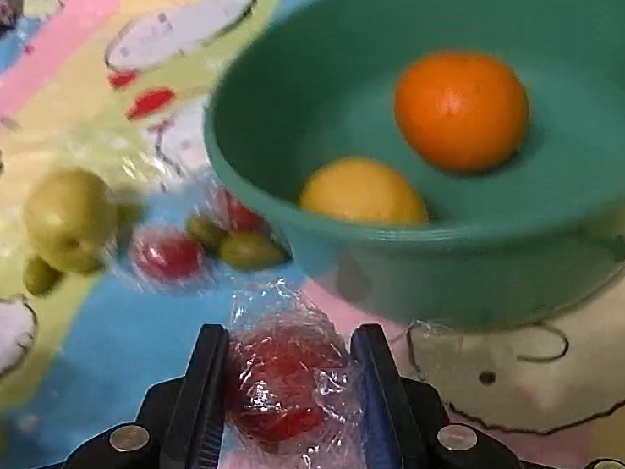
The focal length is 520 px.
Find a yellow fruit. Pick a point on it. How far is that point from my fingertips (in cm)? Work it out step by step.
Where the fingertips would meet: pixel (293, 348), depth ≈ 12.9 cm
Yellow fruit: pixel (352, 189), depth ≈ 19.3 cm
Ahead = object depth - fingertip depth = 19.3 - 12.9 = 6.4 cm
Right of the fingertips ≈ 2.2 cm
Down from the fingertips ≈ -4.2 cm
Distance = √(ahead² + right² + down²) = √(6.4² + 2.2² + (-4.2)²) = 8.0 cm
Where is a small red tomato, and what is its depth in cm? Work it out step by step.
Pixel: (168, 254)
Edge pixels: (132, 255), (204, 255)
Size in pixels = 204 - 132 = 72 px
Real size ≈ 3.5 cm
Depth = focal length · real size / size in pixels = 520 · 3.5 / 72 = 25.3 cm
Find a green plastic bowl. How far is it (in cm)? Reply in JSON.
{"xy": [521, 239], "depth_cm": 12.1}
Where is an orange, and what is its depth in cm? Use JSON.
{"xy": [460, 105], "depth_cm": 21.7}
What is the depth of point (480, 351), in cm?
17.8
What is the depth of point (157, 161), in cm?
33.7
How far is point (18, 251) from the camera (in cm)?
31.6
